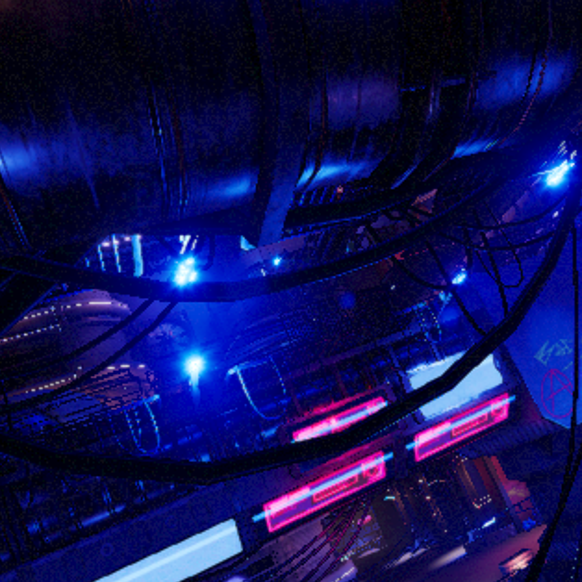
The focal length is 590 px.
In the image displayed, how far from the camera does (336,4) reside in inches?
109

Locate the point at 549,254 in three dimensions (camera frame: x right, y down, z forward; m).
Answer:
(2.17, -0.30, 4.67)

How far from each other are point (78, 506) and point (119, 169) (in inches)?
597

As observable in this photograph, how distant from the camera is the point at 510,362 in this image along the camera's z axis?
19.4m

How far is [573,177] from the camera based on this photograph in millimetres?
5102

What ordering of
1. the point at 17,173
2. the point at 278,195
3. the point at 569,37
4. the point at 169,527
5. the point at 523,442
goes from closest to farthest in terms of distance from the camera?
the point at 17,173 → the point at 278,195 → the point at 569,37 → the point at 169,527 → the point at 523,442

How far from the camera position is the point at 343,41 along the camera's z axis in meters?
2.82

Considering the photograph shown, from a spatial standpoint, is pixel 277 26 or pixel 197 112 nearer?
pixel 277 26

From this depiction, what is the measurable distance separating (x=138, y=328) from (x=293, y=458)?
47.8m

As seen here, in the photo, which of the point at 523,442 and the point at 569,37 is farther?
the point at 523,442

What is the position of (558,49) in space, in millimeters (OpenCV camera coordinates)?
(1585, -1422, 3307)

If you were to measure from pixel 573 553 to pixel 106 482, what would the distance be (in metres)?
16.4

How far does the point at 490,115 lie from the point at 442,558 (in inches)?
2075

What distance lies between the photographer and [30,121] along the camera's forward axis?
2.50 m

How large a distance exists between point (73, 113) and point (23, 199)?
1.42 ft

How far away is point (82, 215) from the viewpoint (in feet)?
9.50

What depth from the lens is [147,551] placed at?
613 inches

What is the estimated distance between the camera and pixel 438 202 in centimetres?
2797

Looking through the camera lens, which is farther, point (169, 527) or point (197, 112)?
point (169, 527)

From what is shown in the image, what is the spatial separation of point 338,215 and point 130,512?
14.1 m

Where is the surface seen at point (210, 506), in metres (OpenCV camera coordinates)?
(-1.99, 5.77, 16.20)

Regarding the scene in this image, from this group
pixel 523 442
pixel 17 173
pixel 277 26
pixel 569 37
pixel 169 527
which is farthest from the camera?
pixel 523 442

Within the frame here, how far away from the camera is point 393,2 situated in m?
2.86
